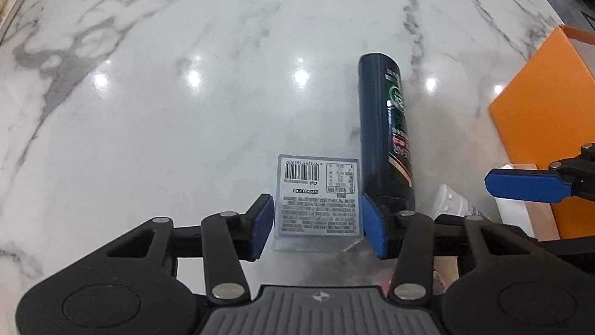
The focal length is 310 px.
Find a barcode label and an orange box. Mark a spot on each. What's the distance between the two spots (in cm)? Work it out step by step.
Barcode label: pixel (294, 169), depth ~ 15.6 cm
Orange box: pixel (564, 102), depth ~ 18.5 cm
Difference in the image plane ~ 20.7 cm
Depth difference = 18.5 - 15.6 = 2.9 cm
Total distance = sqrt(difference in the image plane**2 + depth difference**2) = sqrt(20.7**2 + 2.9**2) = 20.9 cm
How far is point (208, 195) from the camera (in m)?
0.20
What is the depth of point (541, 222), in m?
0.19
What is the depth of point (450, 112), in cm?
26.8
